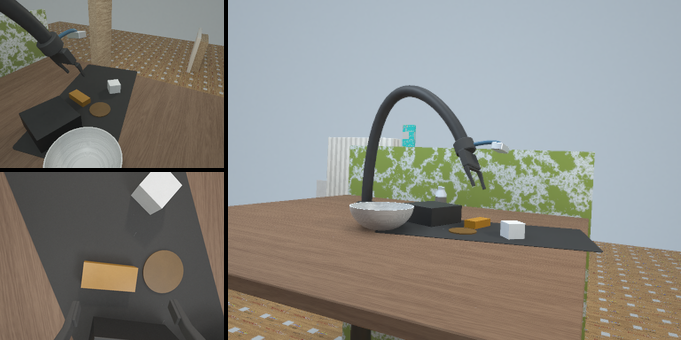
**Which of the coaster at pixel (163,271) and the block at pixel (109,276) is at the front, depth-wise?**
block

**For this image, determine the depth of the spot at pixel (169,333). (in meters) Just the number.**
0.251

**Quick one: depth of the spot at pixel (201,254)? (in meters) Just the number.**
0.288

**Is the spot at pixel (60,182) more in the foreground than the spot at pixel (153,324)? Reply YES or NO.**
YES

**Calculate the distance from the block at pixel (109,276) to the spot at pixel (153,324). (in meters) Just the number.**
0.140

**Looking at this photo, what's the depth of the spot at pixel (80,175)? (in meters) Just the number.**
0.240

